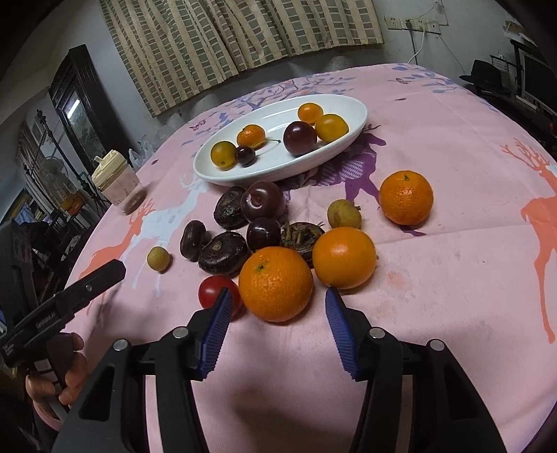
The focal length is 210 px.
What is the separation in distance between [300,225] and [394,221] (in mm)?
72

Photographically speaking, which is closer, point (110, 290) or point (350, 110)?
point (110, 290)

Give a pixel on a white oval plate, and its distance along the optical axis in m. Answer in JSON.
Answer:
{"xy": [341, 139], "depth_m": 0.186}

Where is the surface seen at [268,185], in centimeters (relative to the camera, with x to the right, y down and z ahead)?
(-0.9, -4.3, 17.4)

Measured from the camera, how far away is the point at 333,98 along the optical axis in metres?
0.29

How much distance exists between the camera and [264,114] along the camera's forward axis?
0.36 meters

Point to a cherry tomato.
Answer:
[214,291]

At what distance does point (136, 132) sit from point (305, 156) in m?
1.73

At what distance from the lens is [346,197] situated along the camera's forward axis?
0.18 meters

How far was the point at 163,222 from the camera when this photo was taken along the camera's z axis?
0.27m

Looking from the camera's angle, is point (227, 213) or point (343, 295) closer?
point (343, 295)

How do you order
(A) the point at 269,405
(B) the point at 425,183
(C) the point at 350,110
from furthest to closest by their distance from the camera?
(C) the point at 350,110 > (B) the point at 425,183 > (A) the point at 269,405

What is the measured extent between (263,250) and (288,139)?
15.5cm

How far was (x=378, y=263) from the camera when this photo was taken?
0.435 feet

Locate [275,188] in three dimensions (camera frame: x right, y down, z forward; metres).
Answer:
(-0.003, -0.041, 0.174)

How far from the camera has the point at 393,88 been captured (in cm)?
34.8

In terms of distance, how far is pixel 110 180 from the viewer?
0.29 metres

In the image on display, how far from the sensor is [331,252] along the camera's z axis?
117 mm

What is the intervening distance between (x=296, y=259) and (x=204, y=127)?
58.8 centimetres
